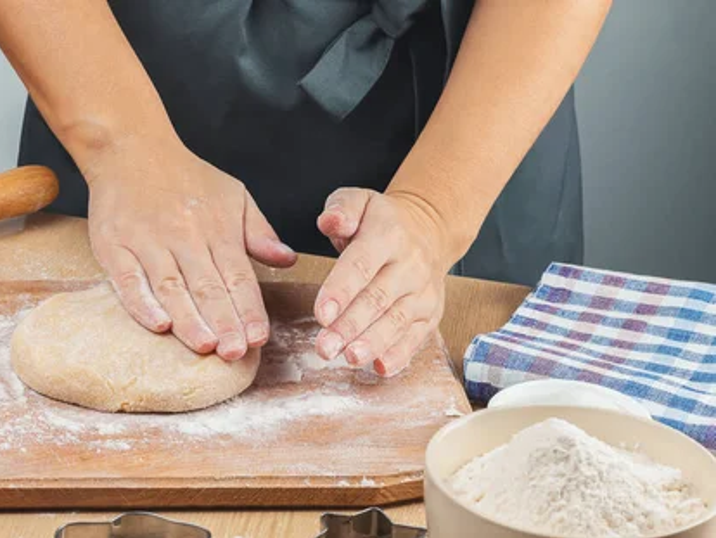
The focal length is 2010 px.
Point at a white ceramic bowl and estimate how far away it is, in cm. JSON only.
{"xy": [566, 397], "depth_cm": 108.9}
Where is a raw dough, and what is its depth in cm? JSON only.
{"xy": [118, 358], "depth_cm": 114.9}
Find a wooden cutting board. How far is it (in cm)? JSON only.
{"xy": [61, 457], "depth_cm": 108.6}
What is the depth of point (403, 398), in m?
1.168
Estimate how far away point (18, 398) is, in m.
1.151
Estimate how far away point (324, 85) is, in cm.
137.8
